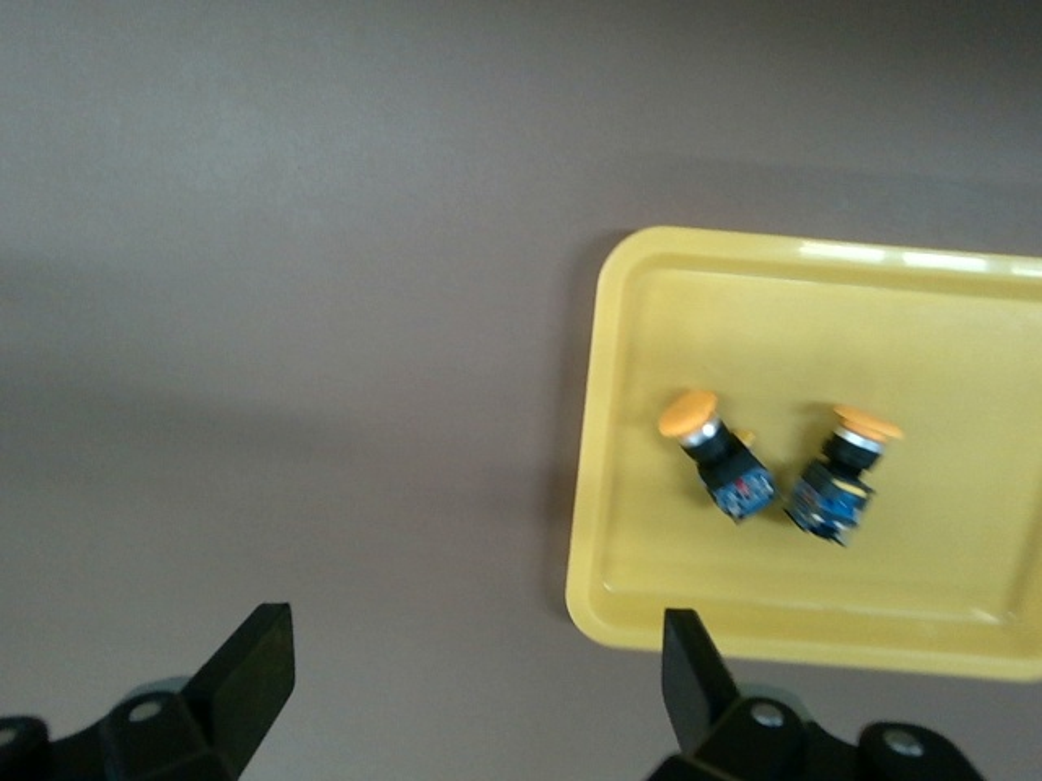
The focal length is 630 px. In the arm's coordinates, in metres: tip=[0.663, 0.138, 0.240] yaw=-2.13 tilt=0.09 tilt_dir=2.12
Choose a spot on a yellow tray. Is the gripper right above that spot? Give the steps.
Yellow tray: at (637, 554)
Where the gripper would land: (519, 413)
Offset right in the image ≈ 0.078 m
Offset up in the image ≈ -0.099 m
Image right, in the arm's axes = (cos(yaw), sin(yaw)) = (cos(-2.13), sin(-2.13)) = (-0.531, -0.848)
Image up, in the arm's axes = (-sin(yaw), cos(yaw)) = (0.848, -0.531)
Move = offset right × image right + offset up × image up = 0.078 × (-0.531, -0.848) + (-0.099) × (0.848, -0.531) = (-0.125, -0.014) m
New position = tip + move = (0.663, 0.138) + (-0.125, -0.014) = (0.538, 0.124) m
Distance to move = √((-0.125)² + (-0.014)²) = 0.126 m
Lined up (within 0.02 m)? 0.126 ≥ 0.02, so no
